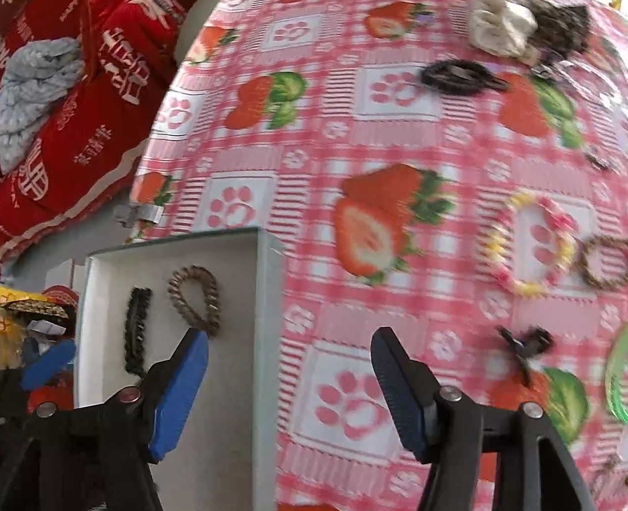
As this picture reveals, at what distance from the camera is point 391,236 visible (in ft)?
0.657

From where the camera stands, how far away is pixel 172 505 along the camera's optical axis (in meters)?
0.184

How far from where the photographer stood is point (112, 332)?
10.03 inches

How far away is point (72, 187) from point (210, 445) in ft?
4.117

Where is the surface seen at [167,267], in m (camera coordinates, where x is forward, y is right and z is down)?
(0.245, -0.127, 0.011)

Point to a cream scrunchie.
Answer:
(501, 22)

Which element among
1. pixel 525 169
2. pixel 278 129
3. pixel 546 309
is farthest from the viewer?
pixel 278 129

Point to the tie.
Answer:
(194,299)

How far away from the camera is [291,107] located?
0.260m

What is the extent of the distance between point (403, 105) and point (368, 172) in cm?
7.2

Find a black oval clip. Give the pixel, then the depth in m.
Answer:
(461, 78), 0.205 m

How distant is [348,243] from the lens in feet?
0.684

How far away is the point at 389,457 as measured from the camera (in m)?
0.160

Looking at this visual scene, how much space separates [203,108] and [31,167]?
1188 millimetres

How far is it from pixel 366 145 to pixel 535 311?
171mm

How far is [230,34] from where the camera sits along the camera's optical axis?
340mm

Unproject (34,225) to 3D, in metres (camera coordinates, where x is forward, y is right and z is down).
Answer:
(1.059, -1.400, -0.153)

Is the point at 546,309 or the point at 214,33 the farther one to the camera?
the point at 214,33

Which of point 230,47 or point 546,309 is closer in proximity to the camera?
point 546,309

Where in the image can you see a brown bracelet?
(608, 261)

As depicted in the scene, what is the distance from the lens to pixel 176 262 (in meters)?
0.241

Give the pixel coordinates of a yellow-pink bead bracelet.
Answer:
[531,244]
